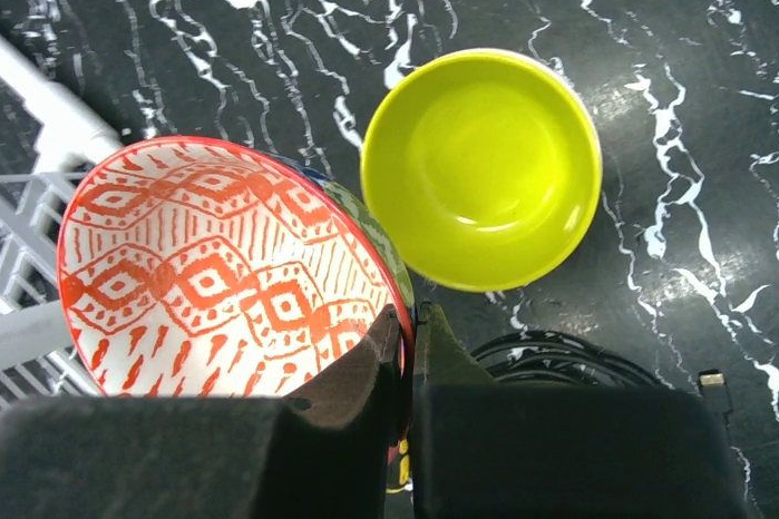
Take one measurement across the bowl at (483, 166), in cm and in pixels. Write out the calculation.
Physical size ≈ 11.3 cm
Edges: (418, 69), (551, 269)
Size in pixels = √((551 - 418)² + (269 - 69)²) = 240 px
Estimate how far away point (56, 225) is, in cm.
44.2
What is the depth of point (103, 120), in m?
0.410
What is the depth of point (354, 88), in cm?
33.8
